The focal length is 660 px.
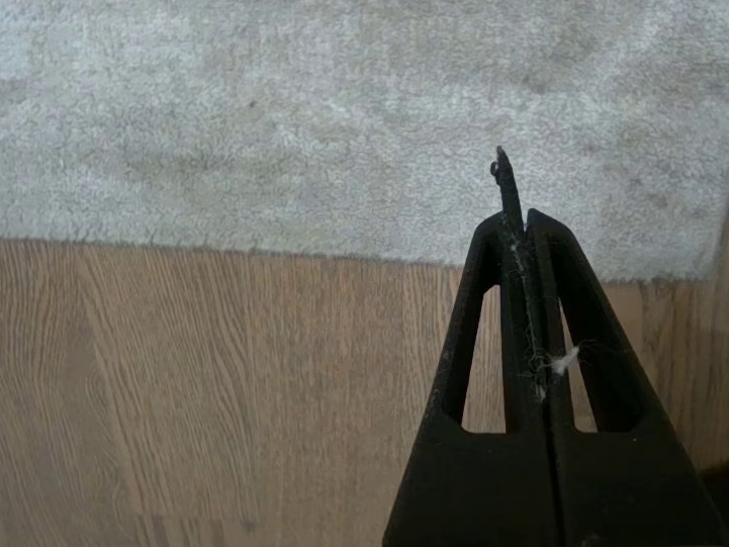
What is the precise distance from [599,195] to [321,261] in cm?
21.4

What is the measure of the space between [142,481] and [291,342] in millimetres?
228

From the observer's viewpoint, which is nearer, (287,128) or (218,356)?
(287,128)

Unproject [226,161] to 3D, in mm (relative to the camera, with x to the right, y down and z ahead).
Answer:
(-95, -79, 479)

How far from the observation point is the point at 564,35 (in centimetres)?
40.2

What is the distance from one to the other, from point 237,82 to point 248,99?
0.01 meters

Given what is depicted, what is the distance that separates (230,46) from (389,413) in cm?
31.6

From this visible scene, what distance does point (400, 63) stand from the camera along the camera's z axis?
0.43m

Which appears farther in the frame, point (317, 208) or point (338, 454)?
point (338, 454)

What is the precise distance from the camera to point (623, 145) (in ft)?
1.38

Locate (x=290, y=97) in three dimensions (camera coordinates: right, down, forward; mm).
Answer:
(-49, -119, 451)

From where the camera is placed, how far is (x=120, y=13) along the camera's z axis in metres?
0.45

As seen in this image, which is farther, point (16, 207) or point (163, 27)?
point (16, 207)

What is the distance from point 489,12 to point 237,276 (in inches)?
10.81

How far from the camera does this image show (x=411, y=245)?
48.0cm

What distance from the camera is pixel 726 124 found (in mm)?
403

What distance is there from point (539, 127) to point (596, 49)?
0.06 metres

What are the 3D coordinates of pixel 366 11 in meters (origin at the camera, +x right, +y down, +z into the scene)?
(0.002, -0.167, 0.419)

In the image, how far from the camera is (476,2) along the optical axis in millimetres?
404

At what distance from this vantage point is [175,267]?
536mm

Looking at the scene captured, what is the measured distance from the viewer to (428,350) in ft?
1.74

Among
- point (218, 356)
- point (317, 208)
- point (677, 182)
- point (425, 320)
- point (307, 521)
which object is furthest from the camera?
point (307, 521)

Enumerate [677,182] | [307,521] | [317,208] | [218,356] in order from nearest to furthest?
[677,182]
[317,208]
[218,356]
[307,521]
